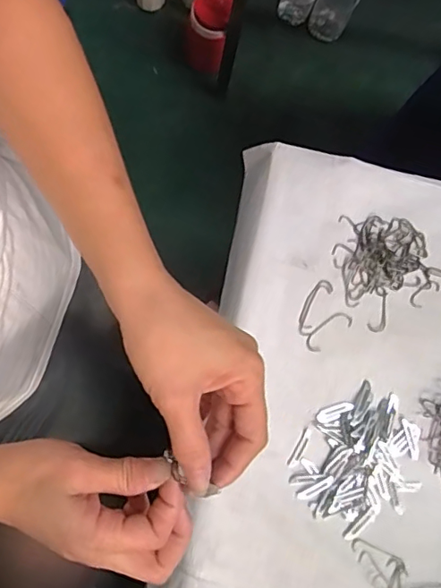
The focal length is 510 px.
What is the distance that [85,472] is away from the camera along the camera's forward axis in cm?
28.9

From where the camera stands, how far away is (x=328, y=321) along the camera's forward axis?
0.476 meters

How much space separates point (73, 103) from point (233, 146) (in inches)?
47.45

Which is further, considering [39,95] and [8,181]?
[8,181]

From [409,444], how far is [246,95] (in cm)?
114.1

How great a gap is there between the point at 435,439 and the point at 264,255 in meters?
0.217

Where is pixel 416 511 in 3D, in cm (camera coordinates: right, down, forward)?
(16.4, 18.3, 46.1)

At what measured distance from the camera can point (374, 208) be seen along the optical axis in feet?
1.630

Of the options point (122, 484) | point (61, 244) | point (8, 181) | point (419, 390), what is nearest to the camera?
point (122, 484)

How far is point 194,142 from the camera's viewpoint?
4.800 ft

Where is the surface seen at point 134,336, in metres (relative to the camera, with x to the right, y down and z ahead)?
(-0.046, 0.022, 0.269)

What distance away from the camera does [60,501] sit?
0.280 meters

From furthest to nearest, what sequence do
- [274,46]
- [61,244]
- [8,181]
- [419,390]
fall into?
[274,46] → [419,390] → [61,244] → [8,181]

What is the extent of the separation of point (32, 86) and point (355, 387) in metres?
0.359

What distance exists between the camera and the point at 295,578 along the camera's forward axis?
17.19 inches

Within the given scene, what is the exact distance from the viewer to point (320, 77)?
1.441m

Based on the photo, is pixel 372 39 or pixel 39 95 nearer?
pixel 39 95

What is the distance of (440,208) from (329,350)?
0.177 metres

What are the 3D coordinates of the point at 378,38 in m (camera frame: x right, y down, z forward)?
(0.448, -0.730, 1.467)

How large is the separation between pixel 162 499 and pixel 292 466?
0.587ft

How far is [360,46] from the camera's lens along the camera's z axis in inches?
55.89

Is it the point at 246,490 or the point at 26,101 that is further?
the point at 246,490

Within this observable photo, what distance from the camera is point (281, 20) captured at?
4.592ft
